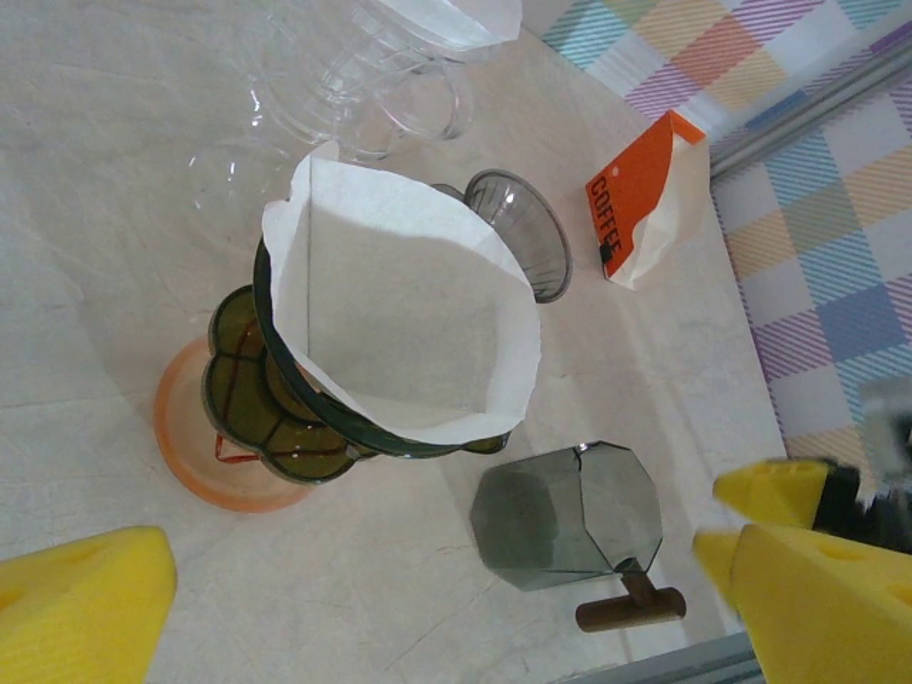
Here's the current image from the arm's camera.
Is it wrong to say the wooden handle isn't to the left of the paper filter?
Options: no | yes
no
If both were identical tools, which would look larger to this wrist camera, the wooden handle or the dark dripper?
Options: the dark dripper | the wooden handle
the dark dripper
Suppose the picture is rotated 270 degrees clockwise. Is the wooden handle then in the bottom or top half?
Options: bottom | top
top
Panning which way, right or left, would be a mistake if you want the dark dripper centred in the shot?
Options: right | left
right
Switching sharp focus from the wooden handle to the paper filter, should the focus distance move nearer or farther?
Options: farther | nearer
nearer
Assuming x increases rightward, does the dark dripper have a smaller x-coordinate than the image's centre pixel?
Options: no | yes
yes
